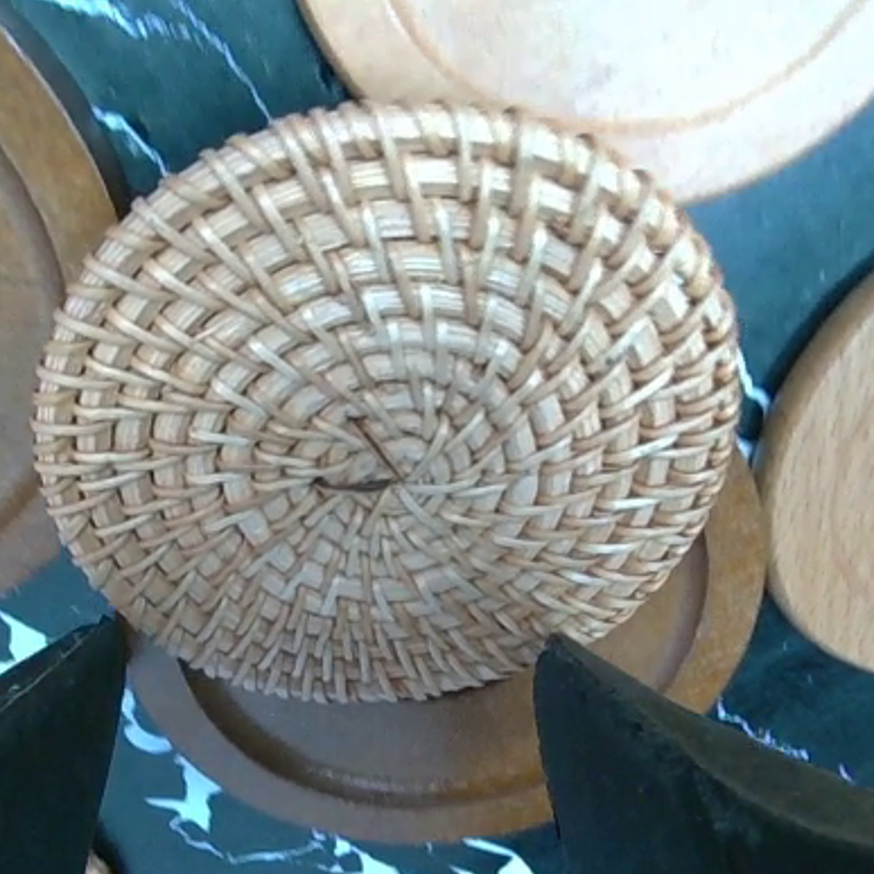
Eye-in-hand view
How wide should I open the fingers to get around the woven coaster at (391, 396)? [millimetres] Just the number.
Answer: 89
